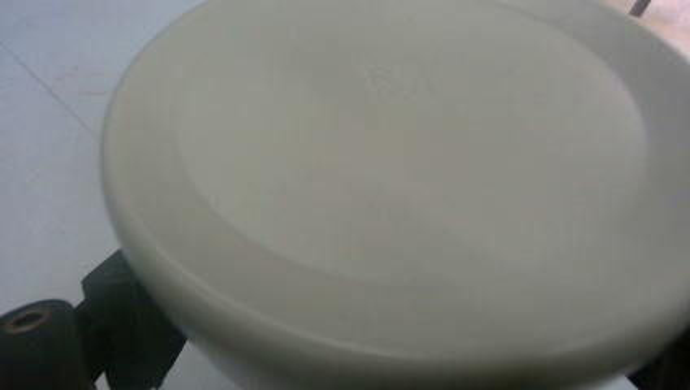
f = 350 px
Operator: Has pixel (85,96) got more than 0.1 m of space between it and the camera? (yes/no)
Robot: yes
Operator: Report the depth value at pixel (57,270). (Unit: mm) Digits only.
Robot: 156
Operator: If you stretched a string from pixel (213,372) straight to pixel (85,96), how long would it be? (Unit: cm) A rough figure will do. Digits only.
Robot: 21
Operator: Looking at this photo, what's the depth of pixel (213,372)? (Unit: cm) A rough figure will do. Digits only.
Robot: 13
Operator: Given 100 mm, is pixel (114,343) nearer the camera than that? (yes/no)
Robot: yes
